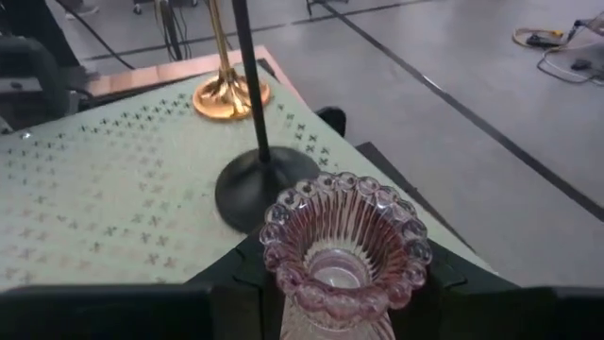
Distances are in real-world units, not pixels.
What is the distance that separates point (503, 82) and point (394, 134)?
0.982m

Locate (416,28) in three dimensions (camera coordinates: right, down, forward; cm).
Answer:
(97.5, -123.5, 265.0)

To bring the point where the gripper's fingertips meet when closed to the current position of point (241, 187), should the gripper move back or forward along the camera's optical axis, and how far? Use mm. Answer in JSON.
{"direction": "forward", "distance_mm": 68}

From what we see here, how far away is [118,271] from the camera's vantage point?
159 millimetres

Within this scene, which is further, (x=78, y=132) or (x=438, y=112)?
(x=438, y=112)

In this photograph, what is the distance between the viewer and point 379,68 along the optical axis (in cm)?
222.2

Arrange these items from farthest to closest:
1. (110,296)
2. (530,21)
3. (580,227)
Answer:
1. (530,21)
2. (580,227)
3. (110,296)

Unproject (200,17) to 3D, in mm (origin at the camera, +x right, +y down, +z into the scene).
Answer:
(-959, -1433, 2848)

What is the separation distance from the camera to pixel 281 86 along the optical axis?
0.281 metres

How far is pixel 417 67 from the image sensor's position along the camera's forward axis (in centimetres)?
222.1

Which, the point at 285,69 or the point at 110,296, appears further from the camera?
the point at 285,69

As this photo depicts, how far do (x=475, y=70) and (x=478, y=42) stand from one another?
1.554 feet

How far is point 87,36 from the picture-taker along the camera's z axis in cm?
259.7

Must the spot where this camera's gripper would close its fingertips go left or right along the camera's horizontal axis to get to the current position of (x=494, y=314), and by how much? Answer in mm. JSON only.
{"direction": "right", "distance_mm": 18}

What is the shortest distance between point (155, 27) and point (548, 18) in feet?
11.422

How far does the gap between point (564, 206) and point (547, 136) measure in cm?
50.3

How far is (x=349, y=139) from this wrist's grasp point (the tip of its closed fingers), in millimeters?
1628

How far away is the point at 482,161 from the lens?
1.578m

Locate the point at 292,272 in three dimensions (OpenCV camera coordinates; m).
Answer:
(-0.002, 0.021, 0.065)

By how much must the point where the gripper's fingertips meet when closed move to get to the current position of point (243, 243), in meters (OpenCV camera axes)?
(-0.026, 0.000, -0.031)

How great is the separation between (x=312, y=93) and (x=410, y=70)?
0.751 m

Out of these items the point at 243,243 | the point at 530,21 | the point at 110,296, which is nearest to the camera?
the point at 110,296

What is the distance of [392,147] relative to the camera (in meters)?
1.655

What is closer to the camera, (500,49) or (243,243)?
(243,243)

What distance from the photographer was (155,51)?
2397 millimetres

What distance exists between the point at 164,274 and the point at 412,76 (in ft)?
7.447

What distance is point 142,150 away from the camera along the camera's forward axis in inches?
8.75
